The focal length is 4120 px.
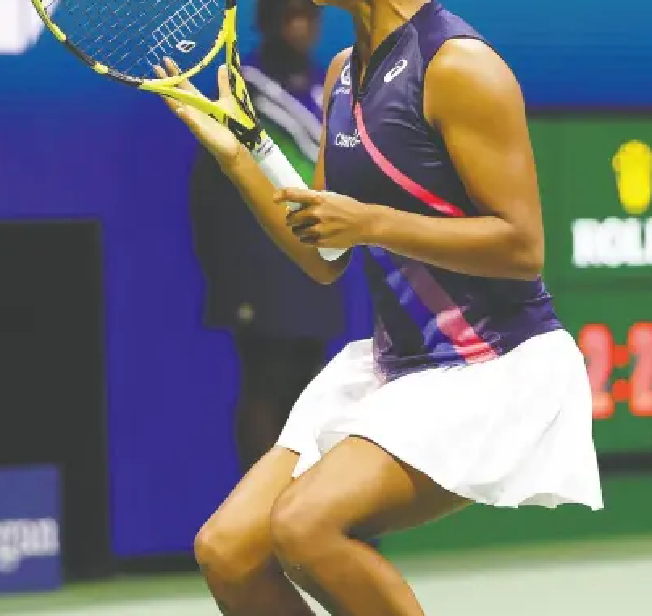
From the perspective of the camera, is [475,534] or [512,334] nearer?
[512,334]

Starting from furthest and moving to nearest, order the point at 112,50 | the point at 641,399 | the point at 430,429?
the point at 641,399, the point at 112,50, the point at 430,429

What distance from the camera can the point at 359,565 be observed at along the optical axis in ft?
19.9

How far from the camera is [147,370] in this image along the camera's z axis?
11606mm

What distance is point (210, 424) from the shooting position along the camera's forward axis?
11762mm

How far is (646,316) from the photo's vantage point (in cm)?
1228

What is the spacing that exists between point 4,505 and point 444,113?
5291 millimetres

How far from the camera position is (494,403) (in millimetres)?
6288

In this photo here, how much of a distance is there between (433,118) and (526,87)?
236 inches

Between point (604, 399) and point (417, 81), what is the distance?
5.87m

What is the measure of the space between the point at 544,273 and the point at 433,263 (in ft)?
19.4

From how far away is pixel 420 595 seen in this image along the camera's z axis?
11213mm

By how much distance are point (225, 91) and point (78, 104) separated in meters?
4.94

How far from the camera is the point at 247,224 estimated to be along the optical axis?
1129 centimetres

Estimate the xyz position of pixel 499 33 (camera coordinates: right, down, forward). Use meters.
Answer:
(0.51, -0.81, 12.15)

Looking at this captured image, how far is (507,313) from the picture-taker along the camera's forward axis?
21.1ft

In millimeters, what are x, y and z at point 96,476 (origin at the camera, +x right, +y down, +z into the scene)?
(-644, 472, 11546)

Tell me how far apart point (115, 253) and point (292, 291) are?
1.91ft

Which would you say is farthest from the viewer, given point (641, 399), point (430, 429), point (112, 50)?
point (641, 399)

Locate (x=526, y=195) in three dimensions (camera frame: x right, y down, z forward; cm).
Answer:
(30, -17, 619)

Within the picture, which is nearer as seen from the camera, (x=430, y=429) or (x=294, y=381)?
(x=430, y=429)

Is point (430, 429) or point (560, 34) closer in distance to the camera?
point (430, 429)

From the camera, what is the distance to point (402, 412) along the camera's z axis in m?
6.25
